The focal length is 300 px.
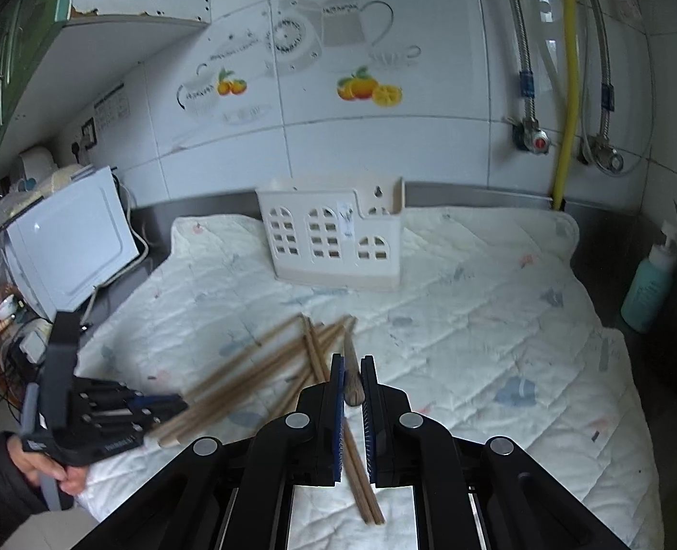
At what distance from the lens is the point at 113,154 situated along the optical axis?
0.58 meters

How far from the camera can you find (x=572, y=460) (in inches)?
6.00

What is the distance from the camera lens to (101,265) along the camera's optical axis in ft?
1.70

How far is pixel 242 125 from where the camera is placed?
0.47 metres

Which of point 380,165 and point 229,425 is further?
point 380,165

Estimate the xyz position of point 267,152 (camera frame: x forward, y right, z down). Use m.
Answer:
(0.489, -0.128, -0.220)

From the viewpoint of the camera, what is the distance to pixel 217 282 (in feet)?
1.54

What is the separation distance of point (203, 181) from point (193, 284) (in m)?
0.23

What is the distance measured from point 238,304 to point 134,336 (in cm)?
17.9

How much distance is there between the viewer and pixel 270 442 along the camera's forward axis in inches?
2.52

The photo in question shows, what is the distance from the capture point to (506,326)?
0.31m

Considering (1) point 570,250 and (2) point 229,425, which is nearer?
(2) point 229,425

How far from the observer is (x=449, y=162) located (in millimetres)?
416

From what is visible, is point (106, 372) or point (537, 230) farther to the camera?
point (537, 230)

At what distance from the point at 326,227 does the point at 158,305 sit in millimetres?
313

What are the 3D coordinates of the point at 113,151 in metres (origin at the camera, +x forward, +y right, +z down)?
(0.569, -0.601, -0.337)

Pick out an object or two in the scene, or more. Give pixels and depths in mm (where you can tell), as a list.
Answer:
- teal soap bottle (649,284)
- white microwave (69,247)
- tiled wall (510,169): 388 mm
- holder (333,236): 378 mm

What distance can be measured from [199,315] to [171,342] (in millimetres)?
61
